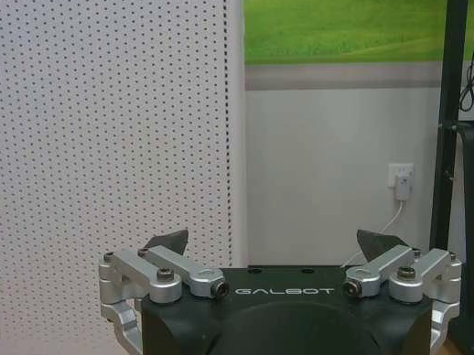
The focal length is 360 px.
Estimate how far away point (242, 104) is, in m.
0.72
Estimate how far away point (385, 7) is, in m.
1.14
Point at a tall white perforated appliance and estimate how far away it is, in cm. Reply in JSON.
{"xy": [102, 58], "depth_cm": 68.9}
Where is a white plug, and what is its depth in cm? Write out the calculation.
Pixel: (403, 181)
Edge pixels: (401, 201), (403, 175)
Span in pixels = √((403 - 401)² + (201 - 175)²) = 26 px
Physical span ≈ 8.7 cm
Depth = focal length × physical span / span in pixels = 360 × 8.7 / 26 = 120.5 cm
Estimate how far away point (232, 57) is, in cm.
68.8
